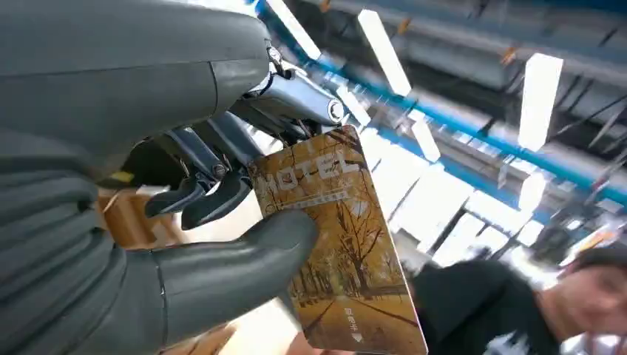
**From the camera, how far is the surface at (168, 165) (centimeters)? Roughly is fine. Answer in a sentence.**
Seen from the camera, the surface at (168, 165) lies at a depth of 69 centimeters.

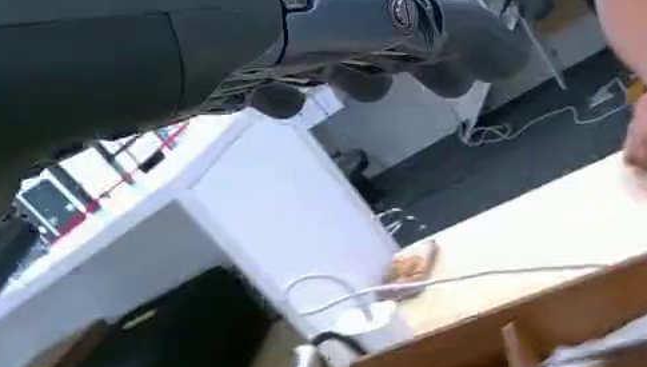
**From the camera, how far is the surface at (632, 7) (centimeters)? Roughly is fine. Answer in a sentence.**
Seen from the camera, the surface at (632, 7) lies at a depth of 61 centimeters.

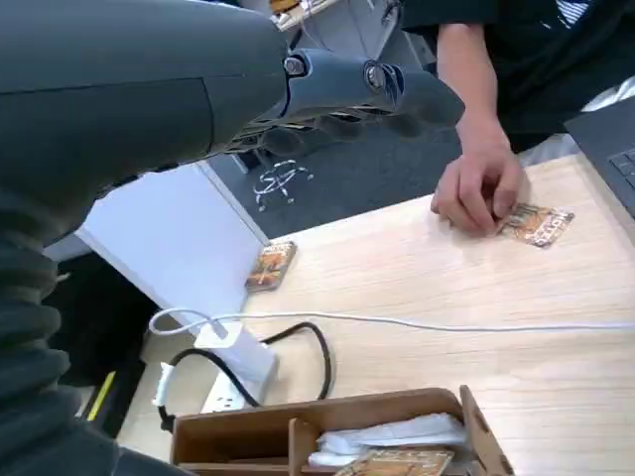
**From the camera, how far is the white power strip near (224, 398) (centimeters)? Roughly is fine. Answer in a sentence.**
Seen from the camera, the white power strip near (224, 398) lies at a depth of 43 centimeters.

